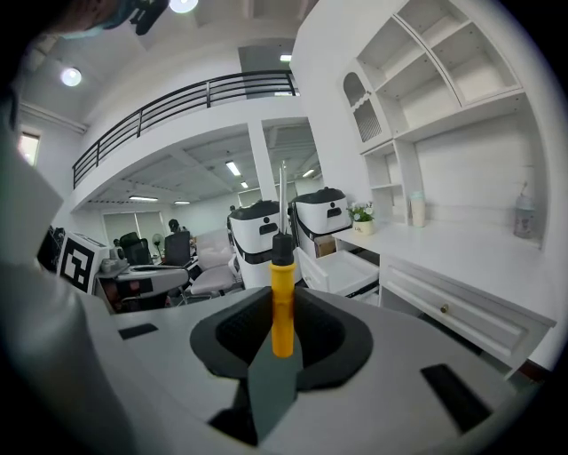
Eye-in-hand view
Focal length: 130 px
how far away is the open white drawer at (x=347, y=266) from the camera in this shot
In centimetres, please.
Around 75.3 centimetres.

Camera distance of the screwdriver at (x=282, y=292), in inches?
That's 3.7 inches.

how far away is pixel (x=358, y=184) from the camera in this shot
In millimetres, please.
It's roughly 1231 millimetres from the lens.

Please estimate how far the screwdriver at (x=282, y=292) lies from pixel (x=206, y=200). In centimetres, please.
The distance is about 477.9 centimetres.

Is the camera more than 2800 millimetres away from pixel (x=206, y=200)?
Yep.

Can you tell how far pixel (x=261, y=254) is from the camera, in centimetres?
Depth: 111.7 centimetres.

